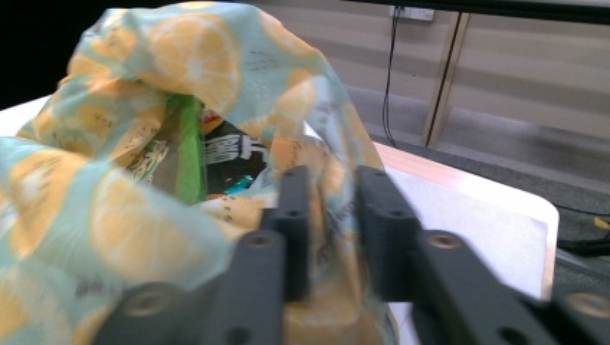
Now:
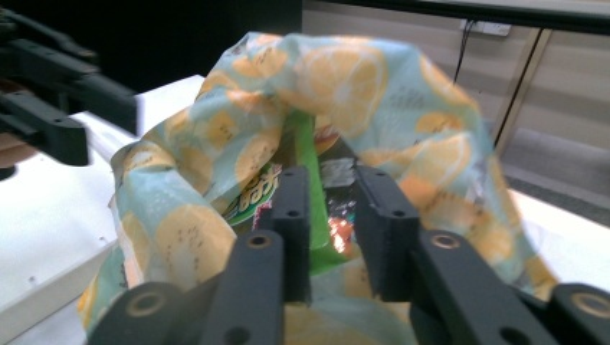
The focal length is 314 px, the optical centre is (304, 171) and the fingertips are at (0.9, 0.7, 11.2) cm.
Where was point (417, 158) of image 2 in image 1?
[277, 115]
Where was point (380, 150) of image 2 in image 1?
[257, 118]
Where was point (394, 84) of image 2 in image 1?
[245, 48]
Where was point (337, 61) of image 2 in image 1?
[178, 35]
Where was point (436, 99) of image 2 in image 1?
[286, 55]
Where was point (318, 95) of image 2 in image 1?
[176, 74]
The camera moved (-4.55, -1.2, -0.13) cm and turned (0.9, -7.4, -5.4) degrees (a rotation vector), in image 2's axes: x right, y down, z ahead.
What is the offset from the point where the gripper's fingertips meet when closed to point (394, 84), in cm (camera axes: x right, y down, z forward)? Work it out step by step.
Match in image 1: (245, 48)
Lens distortion: small
Without the rotation = (245, 48) rotated by (-0.9, 7.4, 5.4) degrees = (298, 52)
Shift in x = 298 - 394 = -96 px
Pixels from centre = 298 - 304 = -6 px
Depth = (focal length * move right - pixels from centre * move ahead) / shift = (314 * (-4.55) - (-6) * (-0.13)) / (-96) = (-1428.7 - 0.78) / (-96) = -1429.48 / (-96) = 14.9 cm
Right of the camera = (x - centre x) * depth / focal length = (394 - 304) * 14.9 / 314 = 4.3 cm
Down from the camera = (y - centre y) * depth / focal length = (84 - 171) * 14.9 / 314 = -4.1 cm
From the fingertips = (right, down, depth) - fingertips = (4.3, -4.1, 14.9) - (0.9, 0.7, 11.2) = (3.4, -4.8, 3.7) cm
Would closing now pinch that exact spot? no
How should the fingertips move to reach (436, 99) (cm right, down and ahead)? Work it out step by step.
Match in image 1: (286, 55)
Lens distortion: small
Without the rotation = (286, 55) rotated by (-0.9, 7.4, 5.4) degrees = (337, 61)
Shift in x = 337 - 436 = -99 px
Pixels from centre = 337 - 304 = 33 px
Depth = (focal length * move right - pixels from centre * move ahead) / shift = (314 * (-4.55) - 33 * (-0.13)) / (-99) = (-1428.7 - (-4.29)) / (-99) = -1424.41 / (-99) = 14.4 cm
Right of the camera = (x - centre x) * depth / focal length = (436 - 304) * 14.4 / 314 = 6.1 cm
Down from the camera = (y - centre y) * depth / focal length = (99 - 171) * 14.4 / 314 = -3.3 cm
From the fingertips = (right, down, depth) - fingertips = (6.1, -3.3, 14.4) - (0.9, 0.7, 11.2) = (5.2, -4.0, 3.2) cm
Would closing now pinch that exact spot? no
